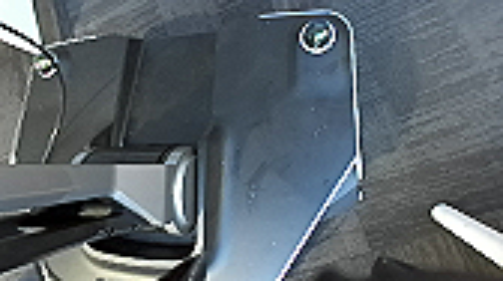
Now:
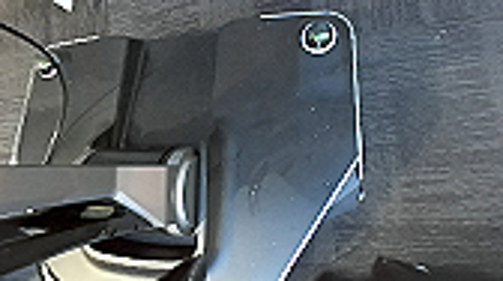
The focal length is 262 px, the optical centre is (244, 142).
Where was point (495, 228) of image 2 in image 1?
[499, 148]
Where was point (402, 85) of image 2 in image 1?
[372, 40]
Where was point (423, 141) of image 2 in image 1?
[407, 86]
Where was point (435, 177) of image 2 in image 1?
[429, 116]
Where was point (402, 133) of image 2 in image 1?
[385, 83]
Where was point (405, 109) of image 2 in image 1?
[381, 61]
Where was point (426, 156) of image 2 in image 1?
[414, 99]
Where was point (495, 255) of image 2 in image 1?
out of view
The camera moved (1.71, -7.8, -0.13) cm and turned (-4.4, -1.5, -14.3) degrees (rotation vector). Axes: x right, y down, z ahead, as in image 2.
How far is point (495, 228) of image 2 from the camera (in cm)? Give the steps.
In image 1: (499, 148)
Lens distortion: small
Corrected for the turn = (499, 148) rotated by (4.4, 1.5, 14.3) degrees = (503, 193)
Parallax in y = 193 - 228 = -35 px
Pixels from centre = 193 - 142 = 51 px
Depth = (focal length * move down - pixels from centre * move ahead) / parallax = (262 * (-7.8) - 51 * (-0.13)) / (-35) = (-2043.6 - (-6.63)) / (-35) = -2036.97 / (-35) = 58.2 cm
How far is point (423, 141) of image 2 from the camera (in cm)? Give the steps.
In image 1: (407, 86)
Lens distortion: small
Corrected for the turn = (407, 86) rotated by (4.4, 1.5, 14.3) degrees = (431, 108)
Parallax in y = 108 - 141 = -33 px
Pixels from centre = 108 - 142 = -34 px
Depth = (focal length * move down - pixels from centre * move ahead) / parallax = (262 * (-7.8) - (-34) * (-0.13)) / (-33) = (-2043.6 - 4.42) / (-33) = -2048.02 / (-33) = 62.1 cm
